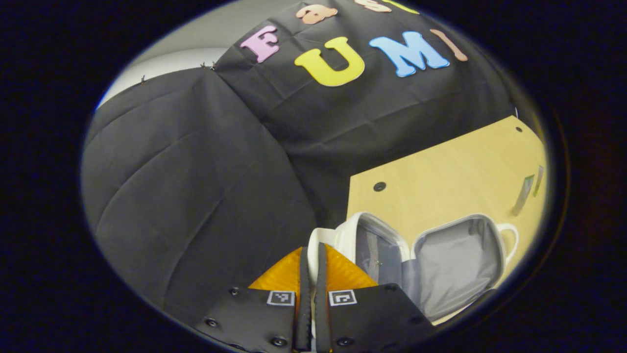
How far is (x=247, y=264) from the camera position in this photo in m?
0.583

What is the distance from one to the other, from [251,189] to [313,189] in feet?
1.878

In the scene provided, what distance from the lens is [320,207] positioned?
1278 millimetres

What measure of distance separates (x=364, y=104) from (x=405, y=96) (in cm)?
25.9

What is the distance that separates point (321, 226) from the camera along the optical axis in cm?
120.7

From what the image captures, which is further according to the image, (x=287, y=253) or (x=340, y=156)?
(x=340, y=156)

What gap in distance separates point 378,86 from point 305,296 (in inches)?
38.22

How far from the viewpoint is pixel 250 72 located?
0.721 meters

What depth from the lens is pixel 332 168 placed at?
3.603 ft

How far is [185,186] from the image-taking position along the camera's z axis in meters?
0.501

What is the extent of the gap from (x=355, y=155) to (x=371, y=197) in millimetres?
430

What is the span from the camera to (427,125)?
0.693 metres

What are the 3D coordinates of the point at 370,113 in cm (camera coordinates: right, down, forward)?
(33.0, -43.2, 78.7)

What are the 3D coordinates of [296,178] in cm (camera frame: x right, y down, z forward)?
(-12.5, -1.1, 113.5)

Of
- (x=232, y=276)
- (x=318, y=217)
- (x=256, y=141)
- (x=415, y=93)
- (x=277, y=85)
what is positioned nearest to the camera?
(x=232, y=276)

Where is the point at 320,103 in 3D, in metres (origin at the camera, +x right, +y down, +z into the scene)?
(0.043, -0.505, 0.813)

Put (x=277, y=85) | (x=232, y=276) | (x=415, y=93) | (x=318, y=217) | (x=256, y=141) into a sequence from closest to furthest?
(x=232, y=276), (x=415, y=93), (x=277, y=85), (x=256, y=141), (x=318, y=217)

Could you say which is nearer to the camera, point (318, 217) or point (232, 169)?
point (232, 169)

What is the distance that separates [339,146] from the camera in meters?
0.976

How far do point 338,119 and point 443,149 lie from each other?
0.621 metres

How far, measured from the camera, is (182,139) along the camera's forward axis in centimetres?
52.7

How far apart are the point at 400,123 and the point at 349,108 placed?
12.43 inches
